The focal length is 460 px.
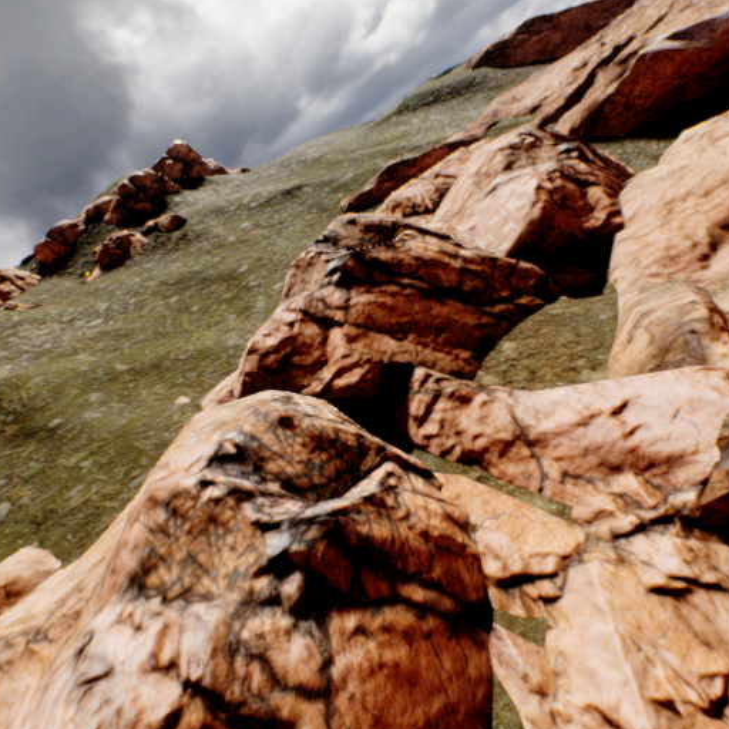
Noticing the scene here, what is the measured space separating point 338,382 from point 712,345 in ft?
44.6

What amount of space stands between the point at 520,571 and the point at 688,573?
4039 millimetres

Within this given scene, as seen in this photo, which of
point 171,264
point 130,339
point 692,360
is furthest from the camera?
point 171,264

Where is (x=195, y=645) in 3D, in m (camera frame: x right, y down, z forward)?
(-3.44, 5.71, 9.06)

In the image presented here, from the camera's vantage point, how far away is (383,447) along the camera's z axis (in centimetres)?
1546

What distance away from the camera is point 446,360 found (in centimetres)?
2133

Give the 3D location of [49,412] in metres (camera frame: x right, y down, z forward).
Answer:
(-20.70, 3.12, 29.15)

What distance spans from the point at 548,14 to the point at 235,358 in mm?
80347

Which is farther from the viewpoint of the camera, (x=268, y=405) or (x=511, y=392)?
(x=511, y=392)

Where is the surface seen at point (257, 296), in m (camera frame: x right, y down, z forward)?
(-8.84, -5.52, 37.04)

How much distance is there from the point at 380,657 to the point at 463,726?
2642 mm

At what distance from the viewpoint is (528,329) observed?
22649 mm

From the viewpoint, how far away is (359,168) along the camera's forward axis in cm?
5938

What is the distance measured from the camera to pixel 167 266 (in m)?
50.8

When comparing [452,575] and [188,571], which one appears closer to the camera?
[188,571]

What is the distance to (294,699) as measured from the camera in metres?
8.70

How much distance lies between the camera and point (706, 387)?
1411 centimetres

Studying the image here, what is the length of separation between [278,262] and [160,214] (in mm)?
32254

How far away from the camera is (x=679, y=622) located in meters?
10.9

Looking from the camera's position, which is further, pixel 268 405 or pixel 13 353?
pixel 13 353

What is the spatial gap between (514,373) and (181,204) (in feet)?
193

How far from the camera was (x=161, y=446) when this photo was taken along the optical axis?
23749 mm

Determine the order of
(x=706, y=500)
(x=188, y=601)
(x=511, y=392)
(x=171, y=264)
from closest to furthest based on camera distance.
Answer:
(x=188, y=601) → (x=706, y=500) → (x=511, y=392) → (x=171, y=264)
